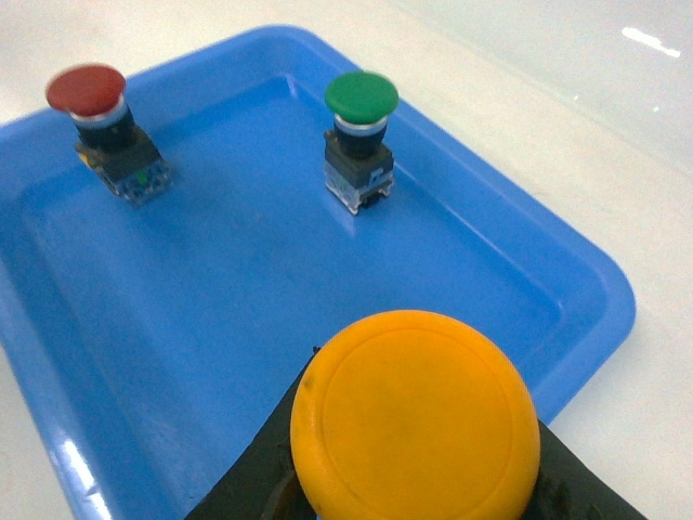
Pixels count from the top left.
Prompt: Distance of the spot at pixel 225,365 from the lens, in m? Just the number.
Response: 0.216

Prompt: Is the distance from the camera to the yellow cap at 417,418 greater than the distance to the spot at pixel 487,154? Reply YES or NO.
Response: NO

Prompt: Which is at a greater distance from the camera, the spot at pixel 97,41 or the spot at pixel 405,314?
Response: spot at pixel 97,41

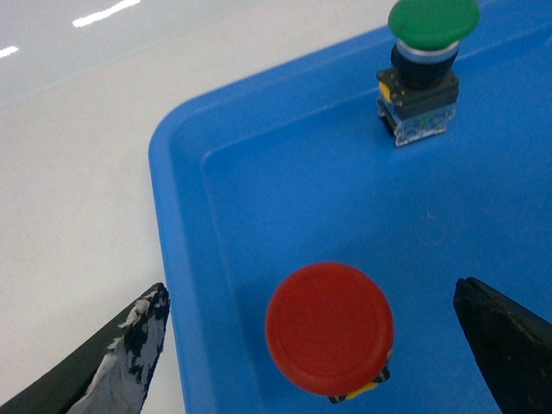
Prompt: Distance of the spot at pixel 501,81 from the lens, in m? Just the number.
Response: 0.219

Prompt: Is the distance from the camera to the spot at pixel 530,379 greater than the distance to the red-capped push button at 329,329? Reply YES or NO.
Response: NO

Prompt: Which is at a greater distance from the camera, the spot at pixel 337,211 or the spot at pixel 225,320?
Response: spot at pixel 337,211

